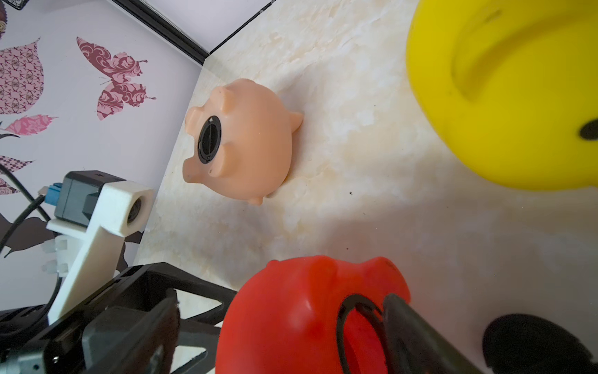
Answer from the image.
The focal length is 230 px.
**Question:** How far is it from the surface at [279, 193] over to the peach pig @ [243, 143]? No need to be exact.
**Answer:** 4 inches

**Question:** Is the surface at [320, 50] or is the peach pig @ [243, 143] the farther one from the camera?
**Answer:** The surface at [320, 50]

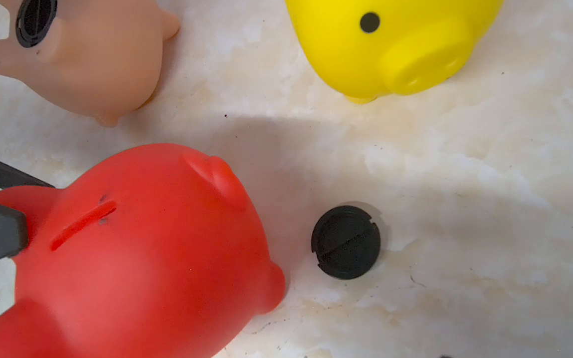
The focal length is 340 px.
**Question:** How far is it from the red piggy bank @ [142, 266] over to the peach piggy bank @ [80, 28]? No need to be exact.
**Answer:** 7 inches

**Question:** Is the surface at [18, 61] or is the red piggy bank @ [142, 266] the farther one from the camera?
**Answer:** The surface at [18, 61]

